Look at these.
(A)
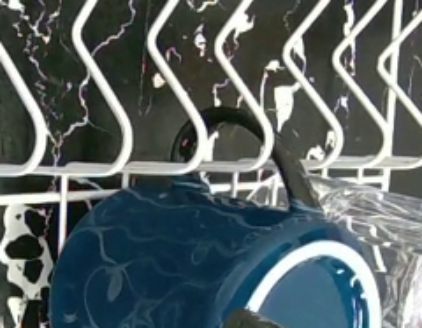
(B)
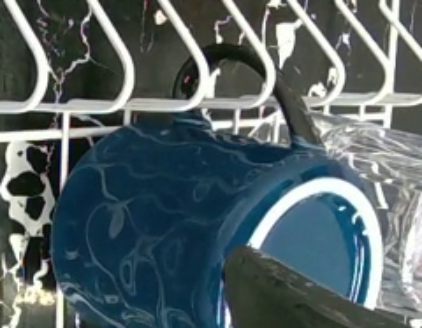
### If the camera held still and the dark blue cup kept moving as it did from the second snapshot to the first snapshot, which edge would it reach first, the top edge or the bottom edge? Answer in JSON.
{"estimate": "the bottom edge"}

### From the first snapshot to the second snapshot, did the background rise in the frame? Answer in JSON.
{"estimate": "yes"}

